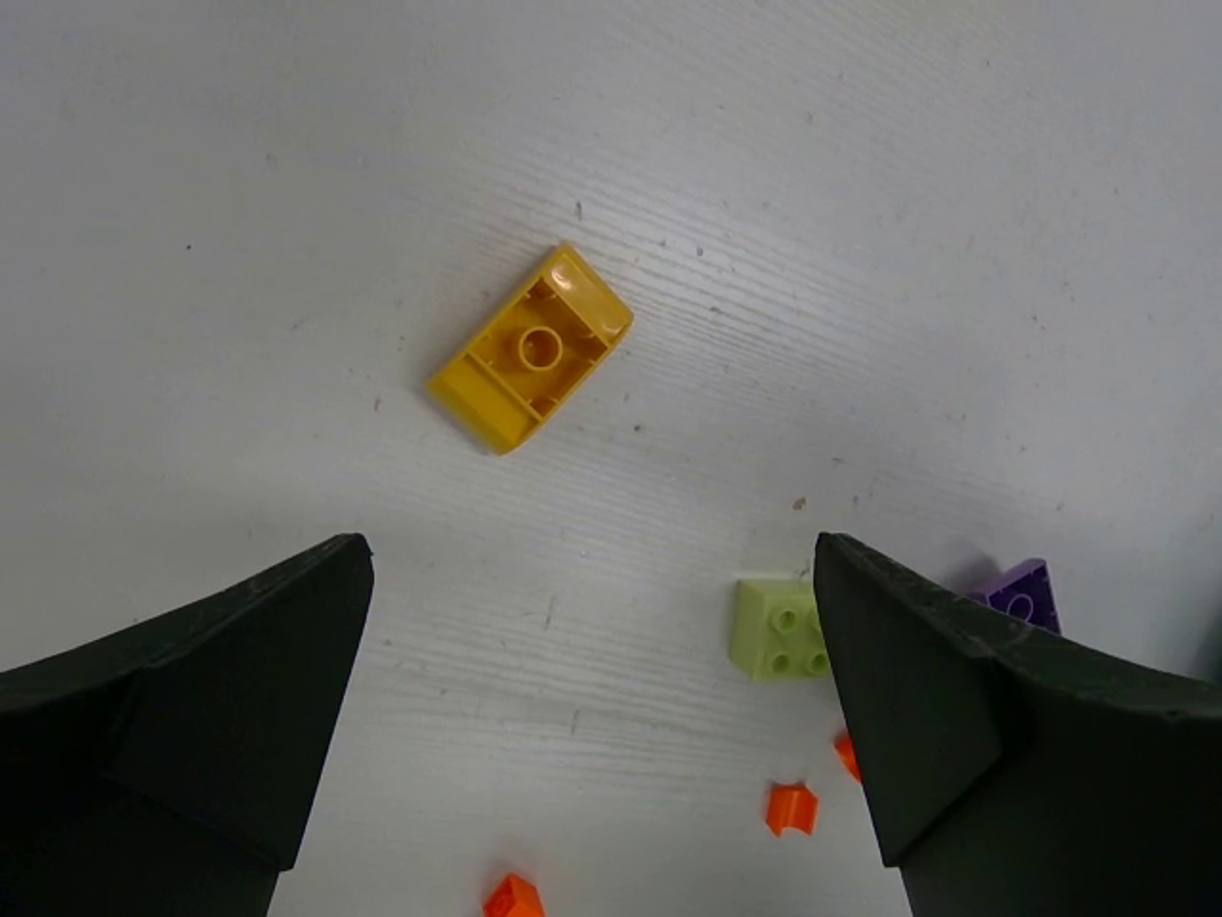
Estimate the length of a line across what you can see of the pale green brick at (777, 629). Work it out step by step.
Physical size ≈ 3.5 cm
Edges: (774, 578), (781, 679)
Size in pixels = √((781 − 774)² + (679 − 578)²) = 101 px
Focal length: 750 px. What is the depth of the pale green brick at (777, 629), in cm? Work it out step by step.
Distance from the camera = focal length × physical size / size in pixels = 750 × 3.5 / 101 = 26.0 cm
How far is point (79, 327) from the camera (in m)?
0.20
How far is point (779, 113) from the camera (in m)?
0.25
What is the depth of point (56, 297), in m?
0.20
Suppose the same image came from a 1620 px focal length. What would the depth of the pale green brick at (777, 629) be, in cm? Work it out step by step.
Distance from the camera = focal length × physical size / size in pixels = 1620 × 3.5 / 101 = 56.1 cm
